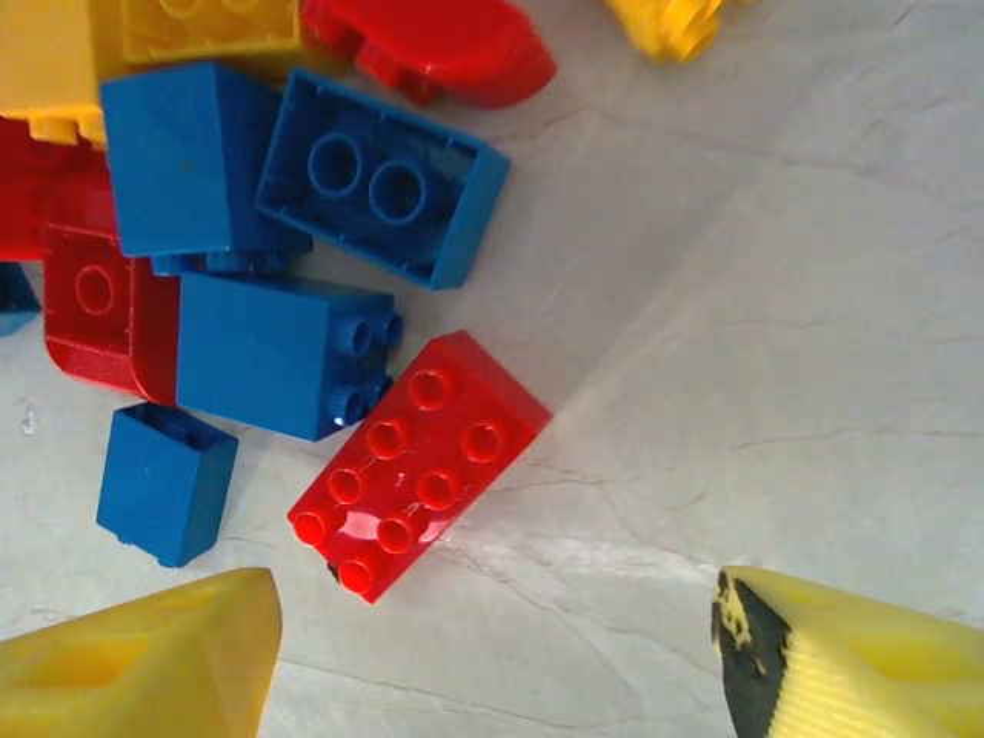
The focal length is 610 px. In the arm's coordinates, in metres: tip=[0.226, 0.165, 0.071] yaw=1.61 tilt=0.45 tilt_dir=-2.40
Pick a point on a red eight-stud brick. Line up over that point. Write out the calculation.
Red eight-stud brick: at (418, 460)
Spot straight below the gripper: (564, 484)
Gap right in the image ≈ -0.030 m
Gap up in the image ≈ 0.010 m
Image right, in the arm's axes = (cos(yaw), sin(yaw)) = (cos(1.61), sin(1.61)) = (-0.039, 0.999)
Image up, in the arm's axes = (-sin(yaw), cos(yaw)) = (-0.999, -0.039)
Move = gap right × image right + gap up × image up = -0.030 × (-0.039, 0.999) + 0.010 × (-0.999, -0.039) = (-0.009, -0.030) m
Goal = tip + move = (0.226, 0.165) + (-0.009, -0.030) = (0.217, 0.135) m
Length of the move = √((-0.009)² + (-0.030)²) = 0.031 m
Lined up before moving (within 0.02 m)? 0.031 ≥ 0.02, so no
